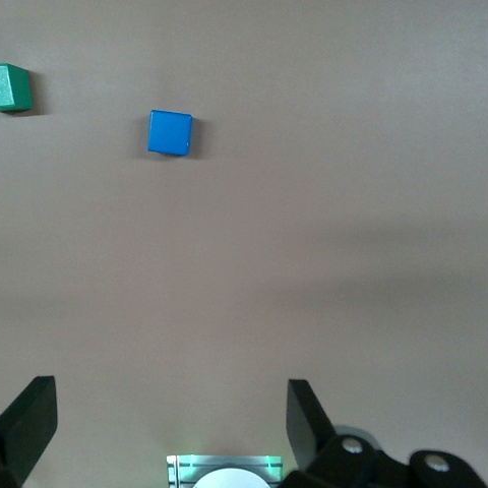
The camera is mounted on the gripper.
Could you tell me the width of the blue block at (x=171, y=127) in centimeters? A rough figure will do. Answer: Looks like 5 centimeters.
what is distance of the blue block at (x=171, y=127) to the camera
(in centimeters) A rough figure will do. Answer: Around 48 centimeters.
